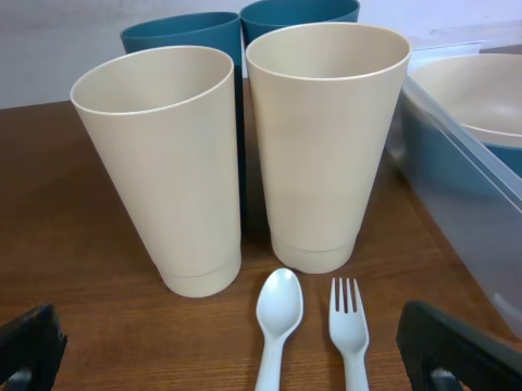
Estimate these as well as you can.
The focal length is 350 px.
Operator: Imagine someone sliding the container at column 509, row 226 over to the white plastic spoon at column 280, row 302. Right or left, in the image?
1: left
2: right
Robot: 1
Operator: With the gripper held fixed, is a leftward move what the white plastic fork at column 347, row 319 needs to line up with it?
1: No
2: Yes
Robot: 2
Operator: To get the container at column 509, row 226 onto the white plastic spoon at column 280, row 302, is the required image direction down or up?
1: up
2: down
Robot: 2
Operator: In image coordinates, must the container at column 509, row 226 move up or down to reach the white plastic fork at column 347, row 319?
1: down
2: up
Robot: 1
